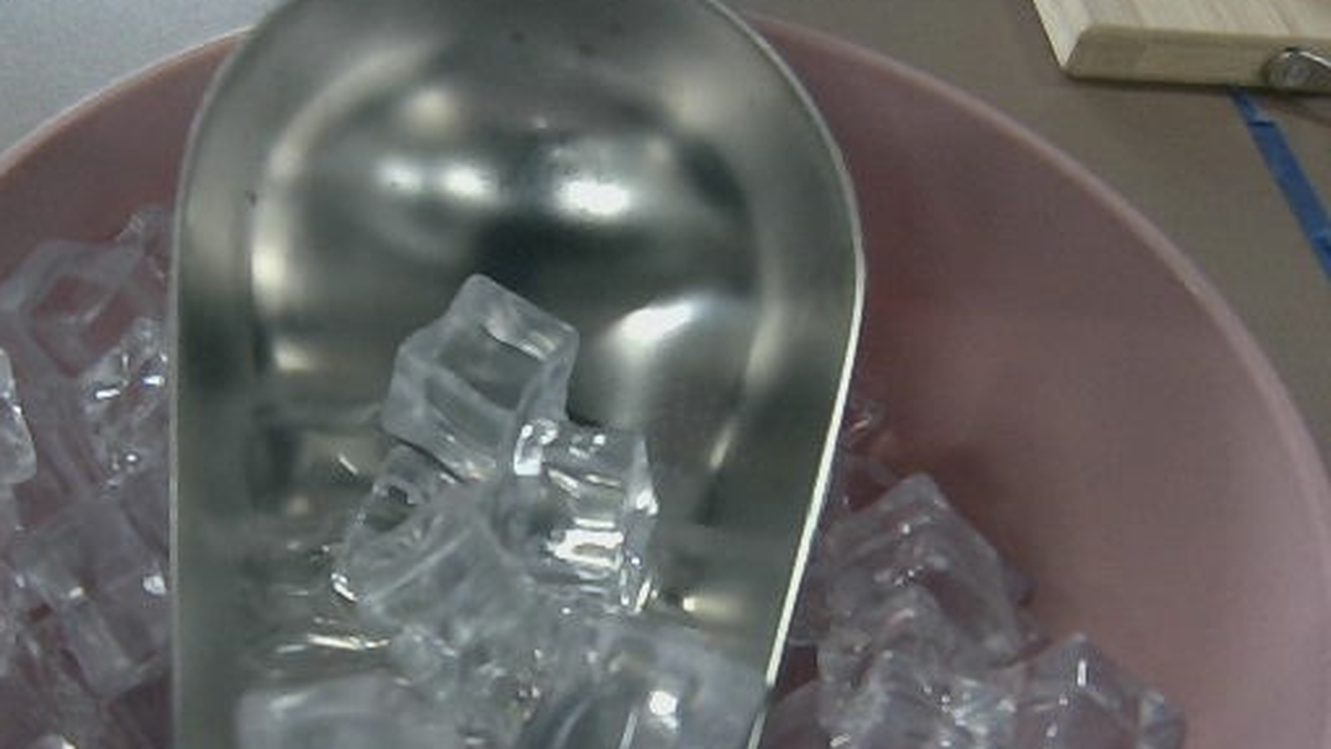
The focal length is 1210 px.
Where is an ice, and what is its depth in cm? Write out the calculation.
Pixel: (481, 371)
Edge pixels: (411, 336), (539, 416)
Span in the image = sqrt((539 - 411)^2 + (416 - 336)^2) = 151 px
Real span: about 2.3 cm
Distance = focal length * real span / span in the image = 1210 * 2.3 / 151 = 18.4 cm
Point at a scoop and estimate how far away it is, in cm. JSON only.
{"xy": [515, 105], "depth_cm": 18.8}
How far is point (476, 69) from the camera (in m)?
0.185
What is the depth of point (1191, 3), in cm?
37.8
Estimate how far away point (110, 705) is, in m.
0.165
